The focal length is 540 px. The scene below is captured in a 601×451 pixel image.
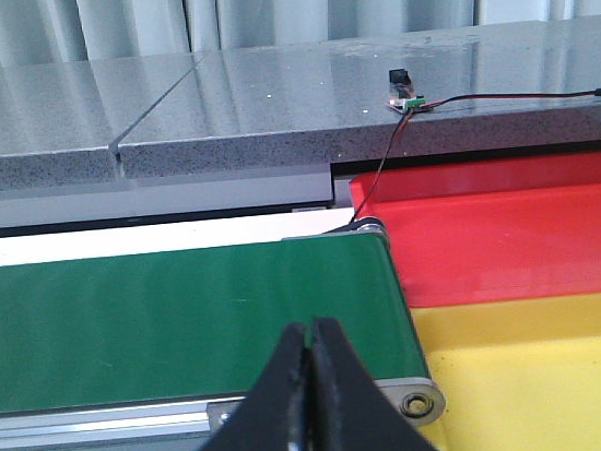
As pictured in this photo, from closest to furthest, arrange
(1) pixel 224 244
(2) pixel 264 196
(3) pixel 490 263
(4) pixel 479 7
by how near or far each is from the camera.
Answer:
(3) pixel 490 263, (1) pixel 224 244, (2) pixel 264 196, (4) pixel 479 7

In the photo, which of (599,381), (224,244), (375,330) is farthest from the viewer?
(224,244)

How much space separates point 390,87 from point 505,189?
0.644ft

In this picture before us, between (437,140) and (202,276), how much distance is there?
12.14 inches

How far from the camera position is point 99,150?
55.7cm

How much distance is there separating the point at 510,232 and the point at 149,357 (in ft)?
1.197

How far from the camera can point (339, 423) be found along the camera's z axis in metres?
0.076

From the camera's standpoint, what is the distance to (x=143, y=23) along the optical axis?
3.739ft

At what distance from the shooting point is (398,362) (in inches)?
10.80

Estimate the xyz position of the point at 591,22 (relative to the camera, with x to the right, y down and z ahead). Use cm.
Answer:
(55.6, -38.8, 102.4)

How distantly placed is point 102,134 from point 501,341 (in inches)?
18.24

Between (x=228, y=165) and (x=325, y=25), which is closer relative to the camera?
(x=228, y=165)

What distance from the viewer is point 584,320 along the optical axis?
1.213 ft

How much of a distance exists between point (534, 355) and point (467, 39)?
0.742 m

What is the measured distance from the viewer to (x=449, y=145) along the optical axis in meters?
0.559

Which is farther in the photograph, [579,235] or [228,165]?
[228,165]

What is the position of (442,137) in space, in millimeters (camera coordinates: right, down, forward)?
(146, -92, 554)

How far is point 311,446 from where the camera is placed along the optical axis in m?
0.094

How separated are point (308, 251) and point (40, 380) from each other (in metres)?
0.180

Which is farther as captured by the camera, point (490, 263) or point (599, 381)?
point (490, 263)

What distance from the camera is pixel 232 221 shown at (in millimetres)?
605

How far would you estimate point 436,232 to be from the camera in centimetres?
53.0

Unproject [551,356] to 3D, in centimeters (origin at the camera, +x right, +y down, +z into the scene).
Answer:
(16.6, 8.7, 35.9)
